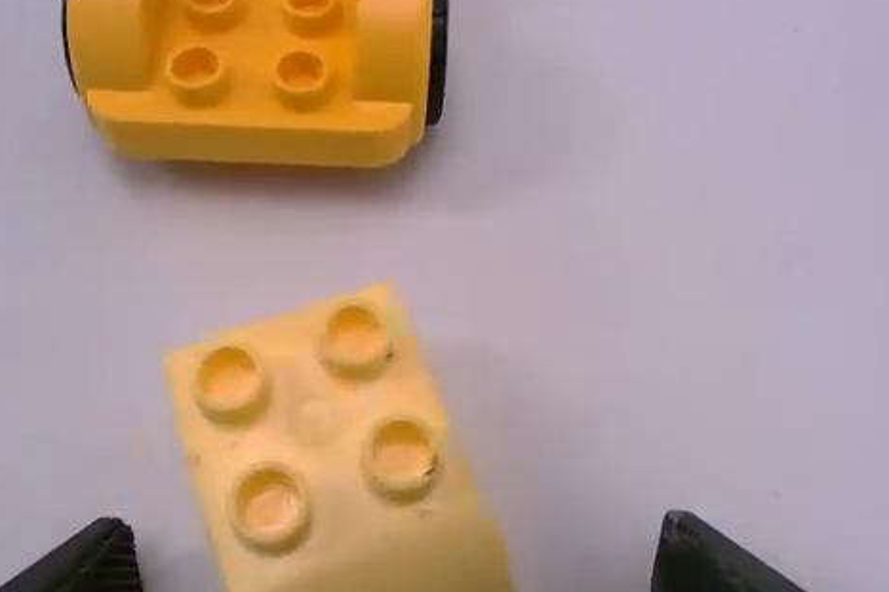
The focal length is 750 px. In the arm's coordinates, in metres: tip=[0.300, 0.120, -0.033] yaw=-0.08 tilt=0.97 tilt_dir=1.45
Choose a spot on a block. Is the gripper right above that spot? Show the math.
Block: at (315, 425)
Going straight down, the gripper lands at: (394, 558)
Error right in the image ≈ -0.010 m
Error up in the image ≈ 0.013 m
Image right, in the arm's axes = (cos(yaw), sin(yaw)) = (cos(-0.08), sin(-0.08)) = (0.997, -0.080)
Image up, in the arm's axes = (-sin(yaw), cos(yaw)) = (0.080, 0.997)
Move = error right * image right + error up * image up = -0.010 * (0.997, -0.080) + 0.013 * (0.080, 0.997) = (-0.009, 0.014) m
Goal = tip + move = (0.300, 0.120) + (-0.009, 0.014) = (0.291, 0.134) m
Length of the move = sqrt((-0.009)^2 + 0.014^2) = 0.017 m
Lined up (within 0.02 m)? 0.017 < 0.02, so yes
